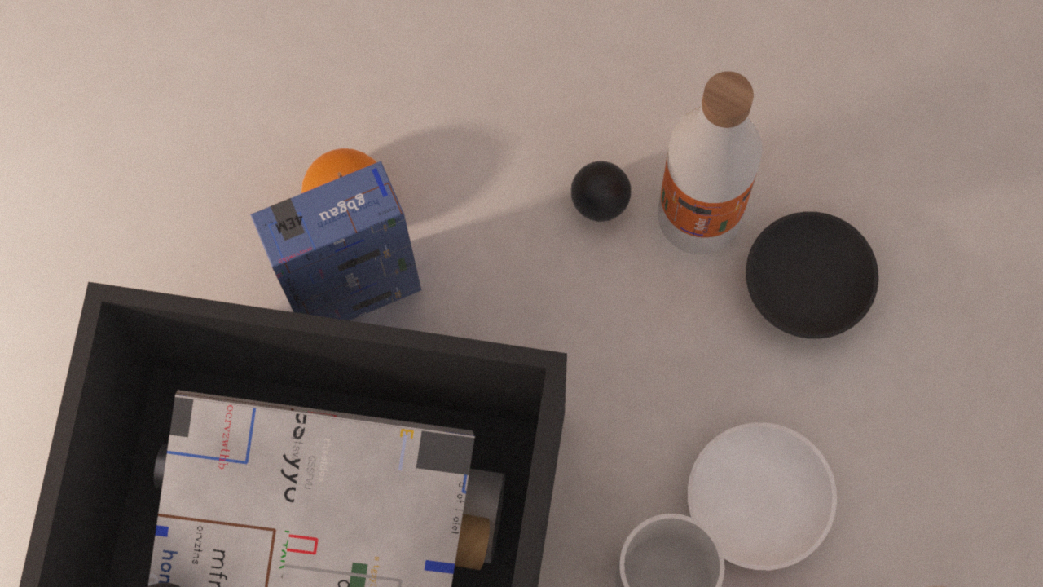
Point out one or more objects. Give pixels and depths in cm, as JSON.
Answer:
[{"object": "bowl", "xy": [763, 495], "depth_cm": 132.6}]

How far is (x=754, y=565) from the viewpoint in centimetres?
129.4

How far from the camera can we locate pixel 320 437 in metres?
1.192

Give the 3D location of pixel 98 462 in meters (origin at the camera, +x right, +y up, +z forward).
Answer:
(-0.272, -0.109, 1.245)

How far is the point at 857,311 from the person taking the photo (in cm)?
134.6

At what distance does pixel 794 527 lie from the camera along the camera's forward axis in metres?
1.319

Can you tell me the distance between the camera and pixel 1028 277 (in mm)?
1370

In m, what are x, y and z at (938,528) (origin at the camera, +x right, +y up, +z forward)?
(0.284, -0.160, 1.322)

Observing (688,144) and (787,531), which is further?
(787,531)

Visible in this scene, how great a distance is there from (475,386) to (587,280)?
0.152 metres

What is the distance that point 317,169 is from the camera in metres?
1.344

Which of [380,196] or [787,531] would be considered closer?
[380,196]

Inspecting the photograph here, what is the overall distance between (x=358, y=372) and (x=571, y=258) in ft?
0.629

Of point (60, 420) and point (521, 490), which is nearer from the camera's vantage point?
point (60, 420)

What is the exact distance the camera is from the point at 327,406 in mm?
1348

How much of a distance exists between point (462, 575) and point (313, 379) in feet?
0.549

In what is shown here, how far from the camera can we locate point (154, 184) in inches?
55.00

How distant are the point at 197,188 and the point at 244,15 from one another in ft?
0.454
